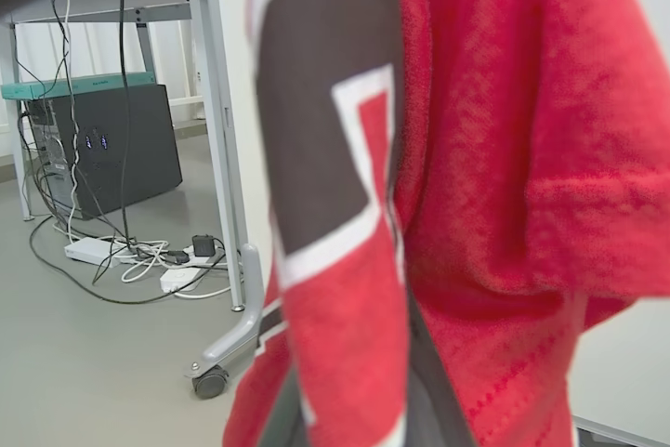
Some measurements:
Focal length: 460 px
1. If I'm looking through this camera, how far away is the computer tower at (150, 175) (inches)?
79.5 inches or so.
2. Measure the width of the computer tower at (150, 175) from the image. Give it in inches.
About 22.1 inches across.
